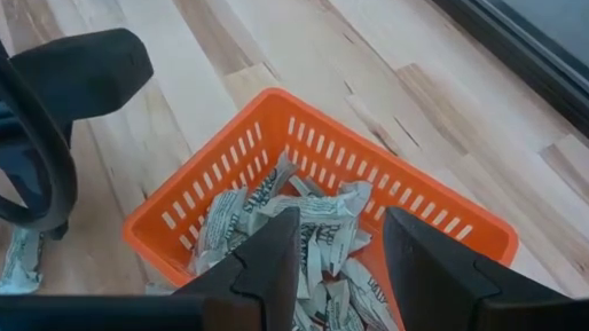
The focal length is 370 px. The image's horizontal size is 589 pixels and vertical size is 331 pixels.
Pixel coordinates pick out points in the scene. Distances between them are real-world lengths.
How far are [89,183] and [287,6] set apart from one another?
0.226 m

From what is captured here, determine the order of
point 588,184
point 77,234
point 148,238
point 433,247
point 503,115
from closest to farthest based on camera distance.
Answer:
point 433,247 → point 148,238 → point 77,234 → point 588,184 → point 503,115

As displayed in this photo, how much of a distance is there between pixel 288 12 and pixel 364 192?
208 millimetres

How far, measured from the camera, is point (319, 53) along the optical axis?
1.028 feet

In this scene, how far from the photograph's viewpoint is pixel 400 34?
33.0 cm

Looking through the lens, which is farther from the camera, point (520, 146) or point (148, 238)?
point (520, 146)

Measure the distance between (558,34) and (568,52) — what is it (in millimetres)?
115

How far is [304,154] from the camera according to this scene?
0.755 feet

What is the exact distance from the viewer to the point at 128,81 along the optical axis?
0.553 feet

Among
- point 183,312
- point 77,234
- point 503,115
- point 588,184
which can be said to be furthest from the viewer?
point 503,115

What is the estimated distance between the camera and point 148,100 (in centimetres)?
27.9

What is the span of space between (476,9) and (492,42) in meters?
0.034

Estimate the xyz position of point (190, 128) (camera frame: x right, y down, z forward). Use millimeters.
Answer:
(-74, -26, 268)

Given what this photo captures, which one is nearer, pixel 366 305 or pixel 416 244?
pixel 416 244

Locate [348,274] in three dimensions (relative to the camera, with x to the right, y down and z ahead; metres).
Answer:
(0.029, 0.058, 0.199)

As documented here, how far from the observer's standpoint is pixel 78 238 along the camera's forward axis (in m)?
0.224

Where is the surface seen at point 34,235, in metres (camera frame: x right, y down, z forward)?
(-0.150, 0.040, 0.220)

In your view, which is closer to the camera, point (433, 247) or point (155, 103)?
point (433, 247)

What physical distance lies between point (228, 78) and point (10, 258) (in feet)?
0.590

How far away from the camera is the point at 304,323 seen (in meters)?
0.188

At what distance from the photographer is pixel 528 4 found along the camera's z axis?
1.773 metres

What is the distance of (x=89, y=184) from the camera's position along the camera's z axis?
0.242 meters

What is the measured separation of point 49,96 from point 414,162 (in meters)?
0.215
